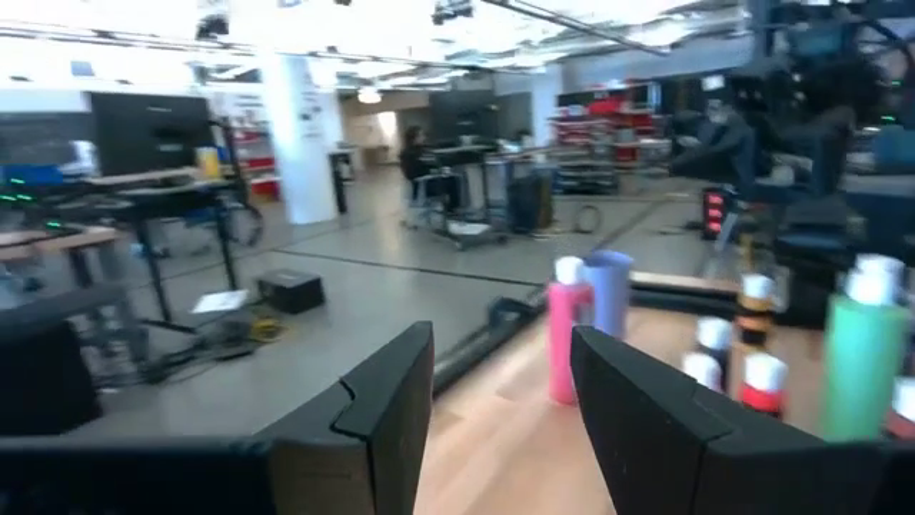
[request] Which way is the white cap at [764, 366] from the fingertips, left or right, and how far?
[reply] Right: 24.2 cm.
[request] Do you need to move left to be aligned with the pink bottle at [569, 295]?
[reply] No.
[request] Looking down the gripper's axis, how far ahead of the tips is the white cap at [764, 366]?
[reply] 23.6 cm.
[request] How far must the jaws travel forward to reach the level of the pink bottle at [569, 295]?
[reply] 35.1 cm.
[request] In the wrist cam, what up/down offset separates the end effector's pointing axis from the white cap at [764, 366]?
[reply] Down: 15.9 cm.
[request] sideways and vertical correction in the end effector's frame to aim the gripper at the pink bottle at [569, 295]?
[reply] Right: 10.2 cm, down: 14.5 cm.
